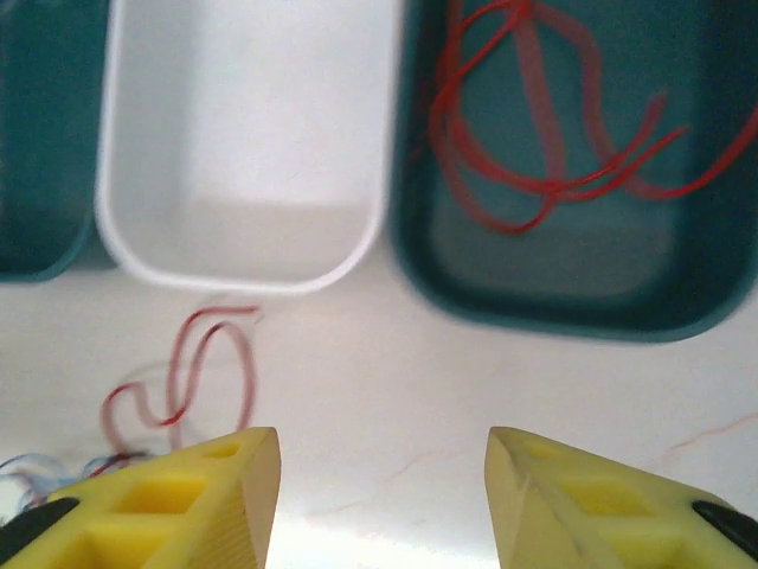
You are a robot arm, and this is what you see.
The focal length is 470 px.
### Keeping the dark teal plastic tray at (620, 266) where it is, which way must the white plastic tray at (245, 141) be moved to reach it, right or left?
Right

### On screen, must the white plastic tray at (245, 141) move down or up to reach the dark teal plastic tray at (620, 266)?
Down

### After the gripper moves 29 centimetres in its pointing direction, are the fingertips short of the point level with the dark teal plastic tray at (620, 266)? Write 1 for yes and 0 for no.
0

